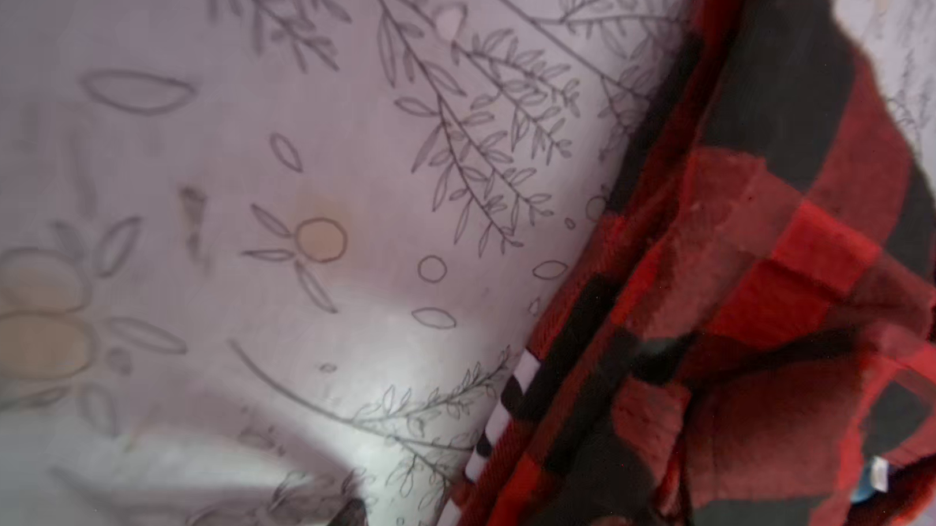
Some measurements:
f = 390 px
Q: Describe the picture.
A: A crumpled red and black checked cloth lies on a pale surface printed with leafy branches, ovals and circles.
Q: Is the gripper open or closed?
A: It can't be told, because the gripper's jaws aren't clearly visible.
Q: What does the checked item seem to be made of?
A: Soft woven fabric
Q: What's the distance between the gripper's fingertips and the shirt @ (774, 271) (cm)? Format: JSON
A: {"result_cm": 8.8}
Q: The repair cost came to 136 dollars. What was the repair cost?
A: The repair cost was 136 dollars.
